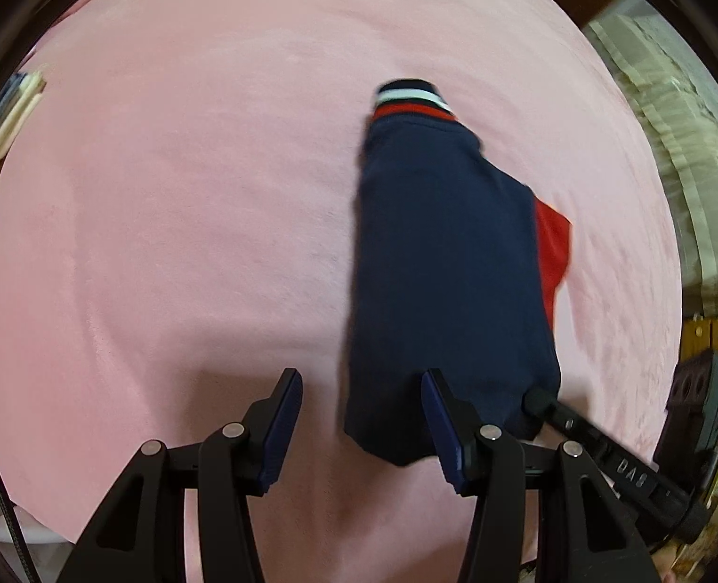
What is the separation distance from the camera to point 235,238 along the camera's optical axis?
0.221m

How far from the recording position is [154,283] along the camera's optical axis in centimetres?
20.3

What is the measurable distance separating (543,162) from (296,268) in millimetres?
351

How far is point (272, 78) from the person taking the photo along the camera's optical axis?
0.250 metres

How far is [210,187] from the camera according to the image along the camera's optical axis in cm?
22.3

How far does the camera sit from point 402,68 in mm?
286

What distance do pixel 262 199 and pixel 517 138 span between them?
1.071ft

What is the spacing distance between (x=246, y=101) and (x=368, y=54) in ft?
0.547

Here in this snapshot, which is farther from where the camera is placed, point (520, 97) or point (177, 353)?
point (520, 97)

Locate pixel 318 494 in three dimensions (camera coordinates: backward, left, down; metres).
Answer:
(-0.196, 0.033, 0.165)

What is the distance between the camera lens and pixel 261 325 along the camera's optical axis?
0.214 meters

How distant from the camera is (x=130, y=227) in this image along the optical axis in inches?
8.02

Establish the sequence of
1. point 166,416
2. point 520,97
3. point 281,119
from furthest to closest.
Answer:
1. point 520,97
2. point 281,119
3. point 166,416

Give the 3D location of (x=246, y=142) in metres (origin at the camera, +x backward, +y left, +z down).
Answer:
(-0.235, 0.105, -0.141)

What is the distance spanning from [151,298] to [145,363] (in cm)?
5.5

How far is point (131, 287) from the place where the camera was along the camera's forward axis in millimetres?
197

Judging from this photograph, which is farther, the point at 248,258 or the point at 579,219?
the point at 579,219

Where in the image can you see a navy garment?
(449, 285)
